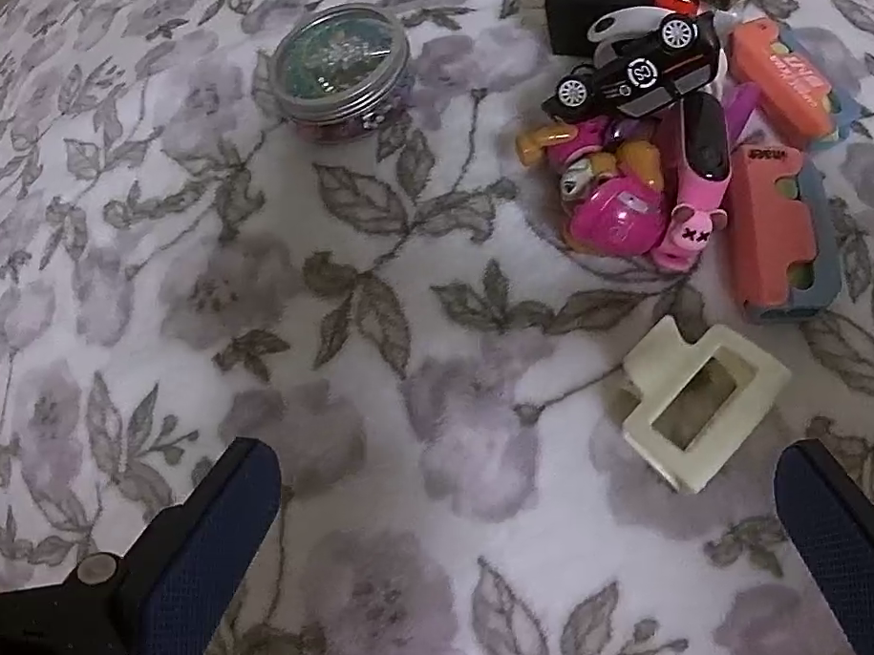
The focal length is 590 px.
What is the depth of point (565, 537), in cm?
19.3
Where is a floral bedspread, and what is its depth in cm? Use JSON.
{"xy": [486, 635], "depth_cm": 18.0}
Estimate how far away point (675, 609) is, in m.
0.178
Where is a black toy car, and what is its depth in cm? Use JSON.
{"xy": [671, 61], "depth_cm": 19.1}
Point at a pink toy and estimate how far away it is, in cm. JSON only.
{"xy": [624, 217], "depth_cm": 19.9}
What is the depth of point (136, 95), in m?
0.305
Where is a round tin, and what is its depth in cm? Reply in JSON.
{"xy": [343, 74], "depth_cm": 25.2}
